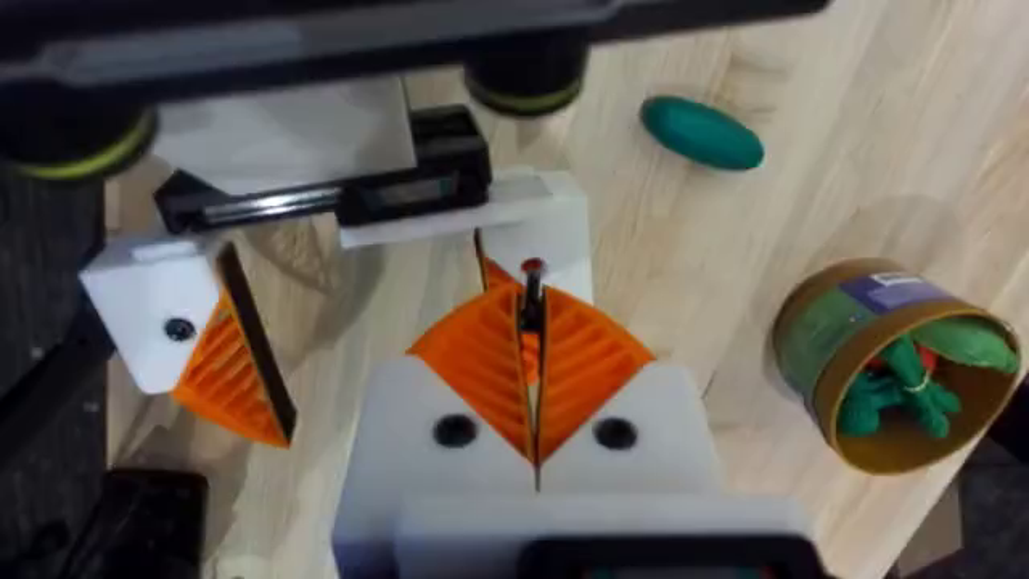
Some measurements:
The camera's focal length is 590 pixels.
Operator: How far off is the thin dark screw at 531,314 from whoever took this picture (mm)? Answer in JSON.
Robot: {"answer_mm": 188}
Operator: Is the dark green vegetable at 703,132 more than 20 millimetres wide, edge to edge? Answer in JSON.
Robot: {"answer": true}
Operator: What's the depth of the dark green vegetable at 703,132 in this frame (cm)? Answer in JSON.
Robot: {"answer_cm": 37.2}
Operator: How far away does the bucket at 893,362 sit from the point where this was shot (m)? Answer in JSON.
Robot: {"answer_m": 0.414}
